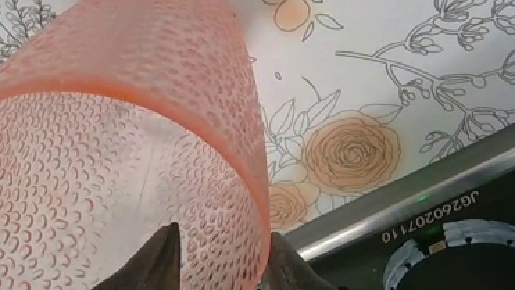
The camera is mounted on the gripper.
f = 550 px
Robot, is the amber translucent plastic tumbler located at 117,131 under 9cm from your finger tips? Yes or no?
yes
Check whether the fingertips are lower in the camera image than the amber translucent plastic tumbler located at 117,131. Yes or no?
yes
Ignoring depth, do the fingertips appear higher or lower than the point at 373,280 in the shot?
higher
